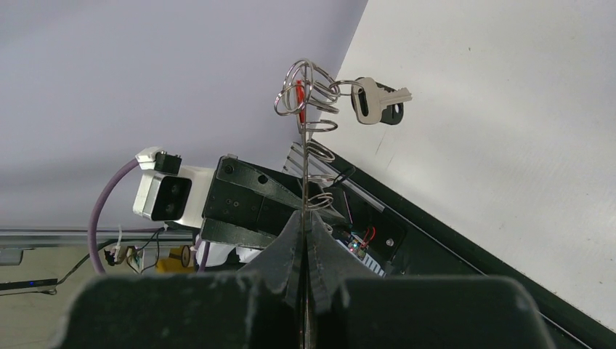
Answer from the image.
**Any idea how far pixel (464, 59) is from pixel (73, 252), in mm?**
852 mm.

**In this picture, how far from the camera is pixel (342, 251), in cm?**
9.2 cm.

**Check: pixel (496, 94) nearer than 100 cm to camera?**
Yes.

